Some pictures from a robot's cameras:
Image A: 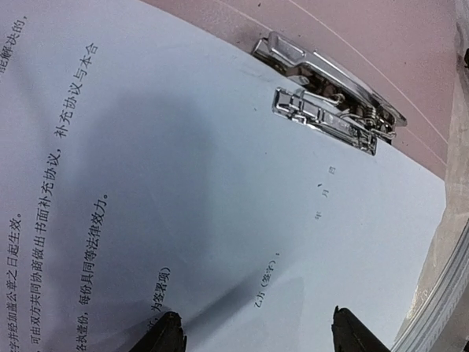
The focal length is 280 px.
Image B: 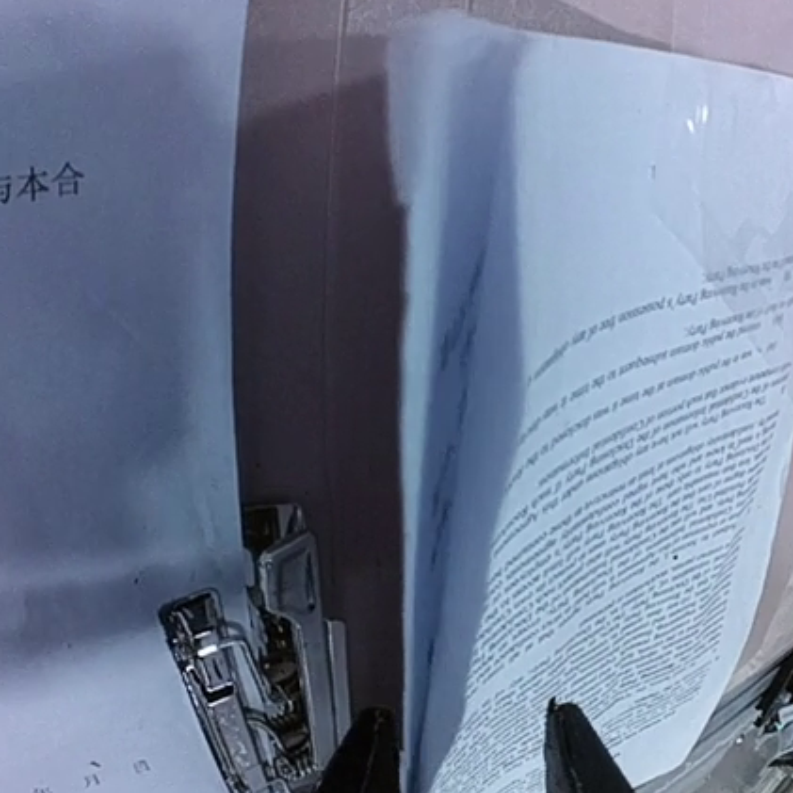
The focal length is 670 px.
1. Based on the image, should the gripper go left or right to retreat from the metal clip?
right
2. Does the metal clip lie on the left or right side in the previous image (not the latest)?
right
